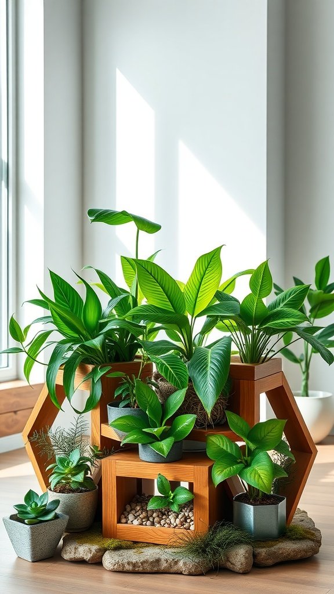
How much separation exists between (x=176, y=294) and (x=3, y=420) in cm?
183

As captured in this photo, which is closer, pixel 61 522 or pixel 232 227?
pixel 61 522

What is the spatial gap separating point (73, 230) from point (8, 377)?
94cm

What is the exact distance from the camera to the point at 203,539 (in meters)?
2.01

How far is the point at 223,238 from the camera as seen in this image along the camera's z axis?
3.90m

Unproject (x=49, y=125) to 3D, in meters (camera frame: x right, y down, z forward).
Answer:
(-0.65, -0.96, 3.94)

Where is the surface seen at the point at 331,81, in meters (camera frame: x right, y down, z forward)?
(0.93, -1.22, 4.03)

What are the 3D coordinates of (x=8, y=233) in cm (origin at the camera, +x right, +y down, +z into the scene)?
(-87, -35, 392)

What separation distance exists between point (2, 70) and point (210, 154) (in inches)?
48.7

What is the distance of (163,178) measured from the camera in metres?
4.03

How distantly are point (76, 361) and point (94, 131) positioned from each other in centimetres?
236

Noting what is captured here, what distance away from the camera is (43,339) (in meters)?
2.30

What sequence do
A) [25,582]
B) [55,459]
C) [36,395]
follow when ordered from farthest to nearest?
[36,395]
[55,459]
[25,582]

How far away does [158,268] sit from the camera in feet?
6.94

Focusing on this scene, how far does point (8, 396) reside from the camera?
12.0ft

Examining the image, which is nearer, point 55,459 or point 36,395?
point 55,459

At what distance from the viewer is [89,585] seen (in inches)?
74.2

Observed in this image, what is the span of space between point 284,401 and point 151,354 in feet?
1.77

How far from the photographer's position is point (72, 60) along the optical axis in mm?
4148

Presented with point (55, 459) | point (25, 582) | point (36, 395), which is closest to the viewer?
point (25, 582)

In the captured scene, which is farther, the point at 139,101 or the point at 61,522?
the point at 139,101

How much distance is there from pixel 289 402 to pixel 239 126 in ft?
6.40

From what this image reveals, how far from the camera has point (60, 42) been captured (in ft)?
13.3
